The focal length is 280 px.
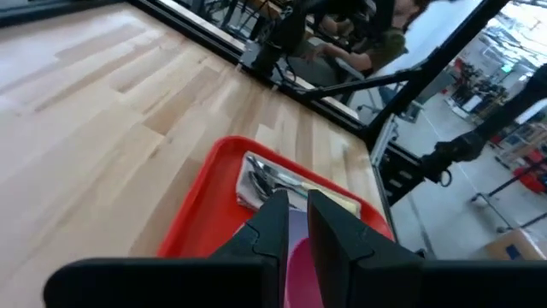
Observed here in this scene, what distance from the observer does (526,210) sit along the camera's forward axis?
3743 millimetres

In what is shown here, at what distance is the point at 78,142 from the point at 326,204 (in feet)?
1.174

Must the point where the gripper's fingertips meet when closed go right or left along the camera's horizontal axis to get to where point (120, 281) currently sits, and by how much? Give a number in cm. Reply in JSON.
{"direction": "left", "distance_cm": 3.0}

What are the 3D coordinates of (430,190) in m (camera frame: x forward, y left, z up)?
(3.095, -1.745, -0.380)

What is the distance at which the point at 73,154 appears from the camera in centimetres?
32.3

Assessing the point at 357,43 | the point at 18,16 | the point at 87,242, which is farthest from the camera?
the point at 357,43

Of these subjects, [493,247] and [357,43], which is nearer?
[357,43]

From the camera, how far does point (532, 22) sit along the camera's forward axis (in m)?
3.831

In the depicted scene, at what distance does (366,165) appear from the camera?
70.5 cm

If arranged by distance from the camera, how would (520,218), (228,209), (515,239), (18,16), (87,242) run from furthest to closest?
1. (520,218)
2. (515,239)
3. (18,16)
4. (228,209)
5. (87,242)

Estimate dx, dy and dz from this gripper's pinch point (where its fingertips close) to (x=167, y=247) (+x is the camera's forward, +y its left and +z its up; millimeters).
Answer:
(174, 121, -75)

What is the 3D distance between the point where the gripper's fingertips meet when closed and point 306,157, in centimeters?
47.9

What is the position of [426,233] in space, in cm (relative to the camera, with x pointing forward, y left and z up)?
(235.6, -129.3, -66.3)

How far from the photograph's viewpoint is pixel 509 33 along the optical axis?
13.091 feet

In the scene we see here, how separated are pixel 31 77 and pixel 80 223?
23.8 cm

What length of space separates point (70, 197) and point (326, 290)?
30.8 centimetres

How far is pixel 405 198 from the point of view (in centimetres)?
263.6

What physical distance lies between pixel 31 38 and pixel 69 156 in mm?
244

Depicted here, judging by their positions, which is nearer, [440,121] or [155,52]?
[155,52]

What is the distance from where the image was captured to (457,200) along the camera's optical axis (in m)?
3.300

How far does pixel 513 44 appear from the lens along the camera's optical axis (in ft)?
13.026

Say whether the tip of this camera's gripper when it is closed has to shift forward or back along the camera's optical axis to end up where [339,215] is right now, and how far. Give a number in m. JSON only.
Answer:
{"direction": "back", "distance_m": 0.028}

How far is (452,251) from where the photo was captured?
93.52 inches

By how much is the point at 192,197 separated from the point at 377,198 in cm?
42.8

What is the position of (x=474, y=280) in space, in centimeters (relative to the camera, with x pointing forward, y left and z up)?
(3.5, -2.6, -1.6)

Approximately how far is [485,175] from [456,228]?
2554mm

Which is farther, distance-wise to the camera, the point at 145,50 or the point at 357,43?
the point at 357,43
